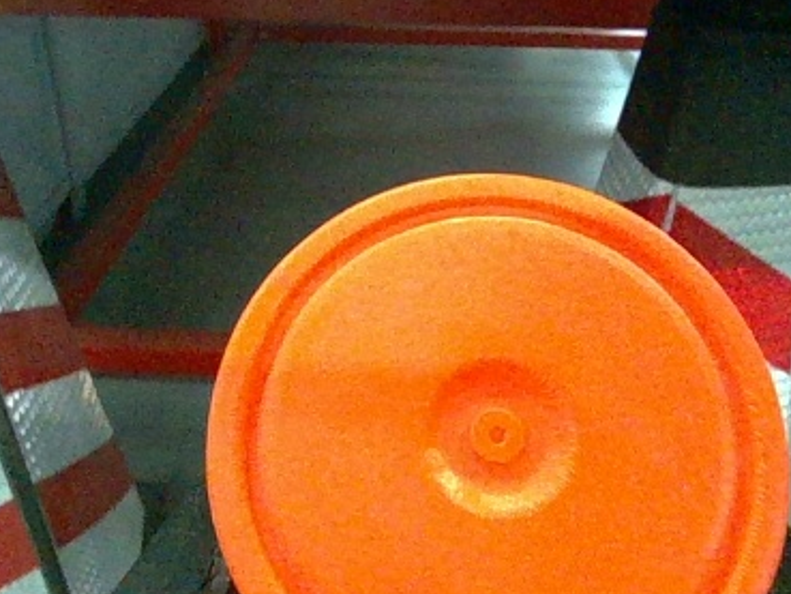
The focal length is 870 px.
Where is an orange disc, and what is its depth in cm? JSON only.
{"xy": [500, 442], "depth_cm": 6.9}
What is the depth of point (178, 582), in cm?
7.3
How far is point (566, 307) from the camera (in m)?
0.069
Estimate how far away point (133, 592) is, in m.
0.073
